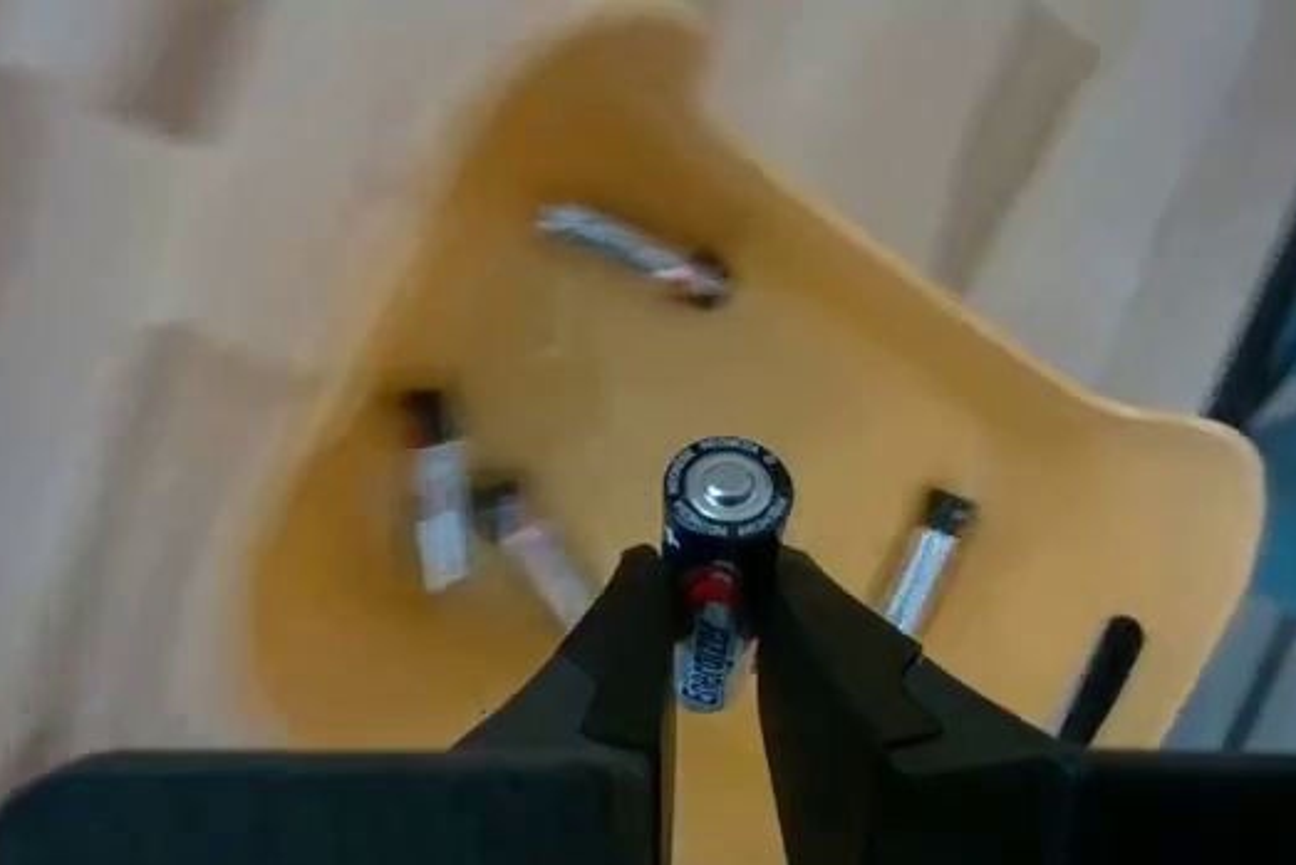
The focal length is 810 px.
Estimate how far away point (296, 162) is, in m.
0.186
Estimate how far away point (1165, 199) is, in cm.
26.4
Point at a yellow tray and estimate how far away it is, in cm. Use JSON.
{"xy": [838, 368], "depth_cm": 23.9}
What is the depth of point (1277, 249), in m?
0.283
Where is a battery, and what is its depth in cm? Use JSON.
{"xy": [729, 484], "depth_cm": 9.0}
